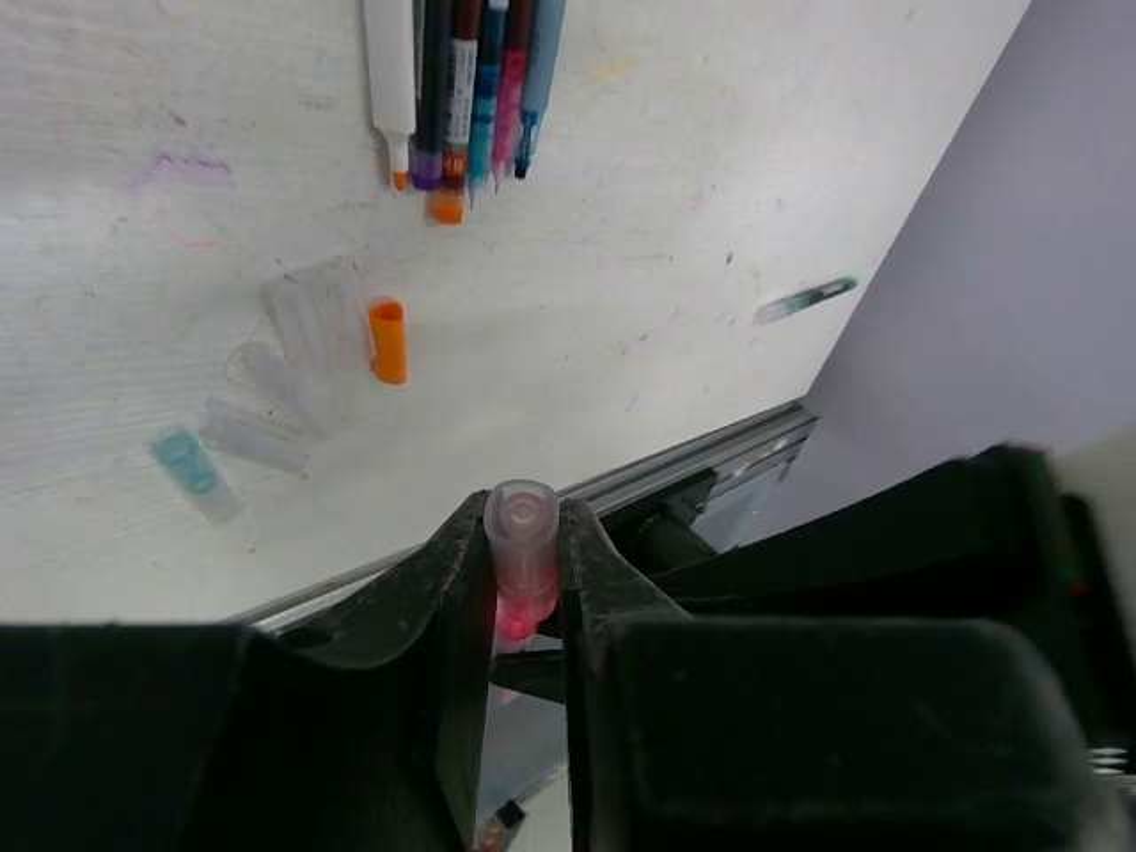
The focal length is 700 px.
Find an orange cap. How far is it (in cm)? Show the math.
Location: (387, 343)
Edges: (384, 298), (390, 383)
Span in pixels = sqrt((390 - 384)^2 + (383 - 298)^2) = 85 px
Physical span ≈ 3.2 cm
Distance from the camera = focal length * physical span / span in pixels = 700 * 3.2 / 85 = 26.4 cm
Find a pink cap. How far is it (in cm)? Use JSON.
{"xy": [524, 515], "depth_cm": 12.3}
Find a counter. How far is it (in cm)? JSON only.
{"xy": [675, 213], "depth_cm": 34.5}
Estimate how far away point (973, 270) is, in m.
0.601
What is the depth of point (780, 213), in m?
0.421
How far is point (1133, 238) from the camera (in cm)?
52.6
